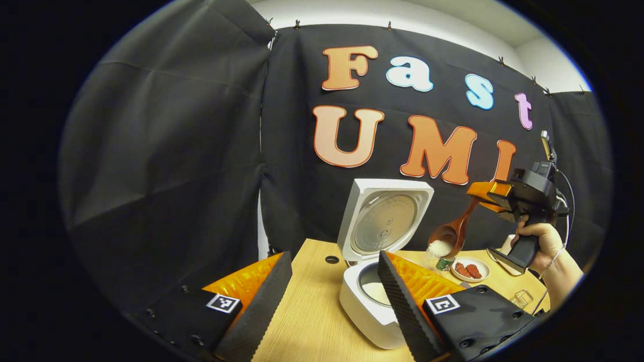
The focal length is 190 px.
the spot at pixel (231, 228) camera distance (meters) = 0.748
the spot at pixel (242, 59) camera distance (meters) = 0.621
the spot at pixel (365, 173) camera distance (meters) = 0.826
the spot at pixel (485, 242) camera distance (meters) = 0.698
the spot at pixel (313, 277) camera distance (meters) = 0.562
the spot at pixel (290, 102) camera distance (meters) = 0.861
